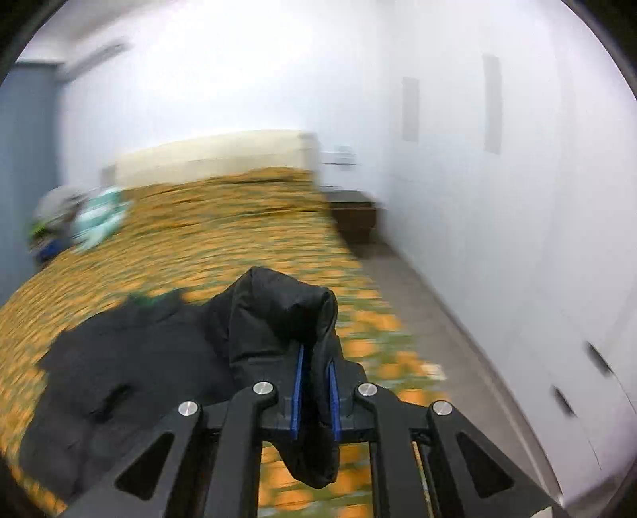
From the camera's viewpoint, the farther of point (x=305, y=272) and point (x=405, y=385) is point (x=305, y=272).
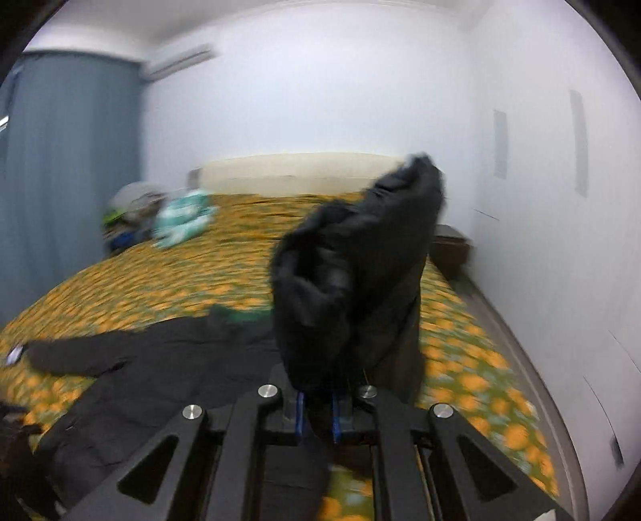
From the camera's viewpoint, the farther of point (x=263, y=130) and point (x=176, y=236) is point (x=263, y=130).
